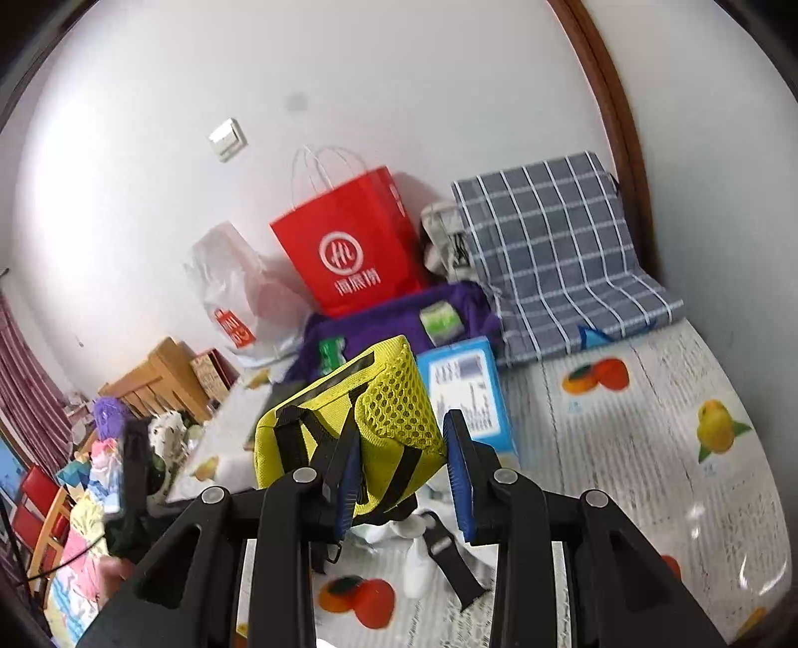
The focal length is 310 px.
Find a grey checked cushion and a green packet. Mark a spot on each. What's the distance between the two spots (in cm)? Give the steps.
Grey checked cushion: pixel (547, 233), depth ≈ 41.6 cm
Green packet: pixel (442, 322), depth ≈ 47.2 cm
Difference across the image ≈ 21.2 cm
Depth difference = 47.2 - 41.6 = 5.6 cm
Straight-line distance = √(difference across the image² + depth difference²) = √(21.2² + 5.6²) = 21.9 cm
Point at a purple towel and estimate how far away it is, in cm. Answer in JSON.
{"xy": [394, 318], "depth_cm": 58.3}
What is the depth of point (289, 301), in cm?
62.2
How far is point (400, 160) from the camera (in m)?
0.547
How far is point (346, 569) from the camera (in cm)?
23.7
